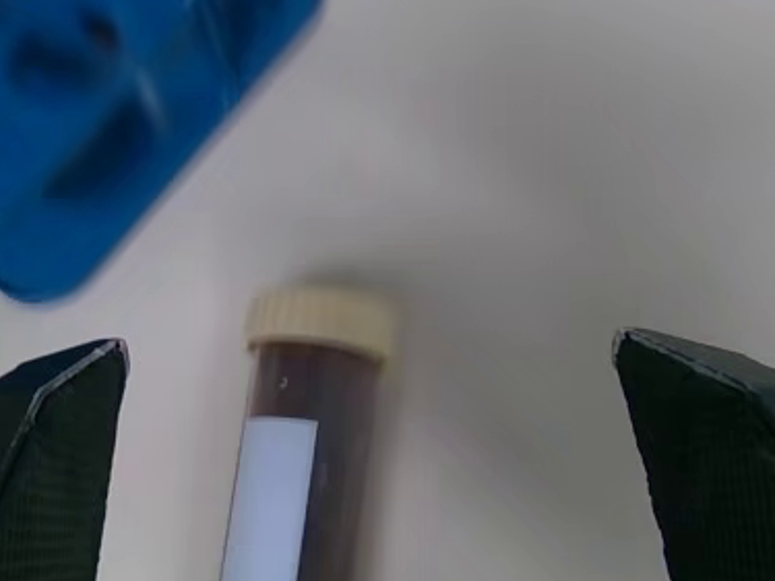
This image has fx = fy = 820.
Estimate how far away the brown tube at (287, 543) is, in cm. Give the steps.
Real size ≈ 2.7 cm
Edge pixels: (227, 536), (352, 551)
Size in the image = √((352 − 227)² + (551 − 536)²) = 126 px
Distance from the camera = focal length × real size / size in the image = 820 × 2.7 / 126 = 17.6 cm
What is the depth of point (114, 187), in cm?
22.7
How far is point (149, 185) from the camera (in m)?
0.23
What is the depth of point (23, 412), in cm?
7.3
